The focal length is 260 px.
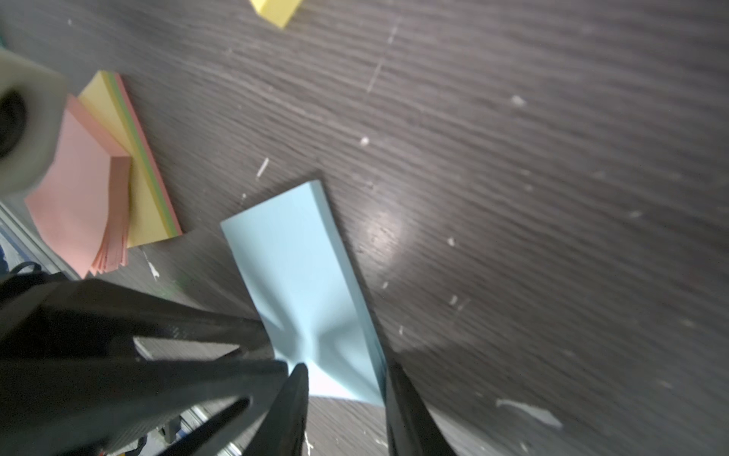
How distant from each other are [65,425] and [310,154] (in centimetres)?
8.8

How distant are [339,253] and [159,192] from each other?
104mm

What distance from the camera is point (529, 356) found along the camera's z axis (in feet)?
0.228

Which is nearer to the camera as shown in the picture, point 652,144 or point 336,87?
point 652,144

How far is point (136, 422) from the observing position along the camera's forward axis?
0.228 feet

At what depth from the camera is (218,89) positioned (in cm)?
9.2

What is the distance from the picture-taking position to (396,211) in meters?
0.075

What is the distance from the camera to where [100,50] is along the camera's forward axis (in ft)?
0.388

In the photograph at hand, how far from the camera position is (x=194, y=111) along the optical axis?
0.333ft

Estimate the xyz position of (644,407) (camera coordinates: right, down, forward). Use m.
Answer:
(0.070, 0.039, 0.061)

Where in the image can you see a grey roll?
(24, 130)

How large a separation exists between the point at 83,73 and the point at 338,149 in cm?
15.5

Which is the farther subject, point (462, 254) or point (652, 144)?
point (462, 254)

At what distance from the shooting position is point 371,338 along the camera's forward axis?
8.9 centimetres

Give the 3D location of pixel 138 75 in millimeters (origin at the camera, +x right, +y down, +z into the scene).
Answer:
(-93, -63, 111)

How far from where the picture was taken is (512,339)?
7.0 cm

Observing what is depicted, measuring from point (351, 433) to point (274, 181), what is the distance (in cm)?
11.0

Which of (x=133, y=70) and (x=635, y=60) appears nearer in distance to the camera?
(x=635, y=60)
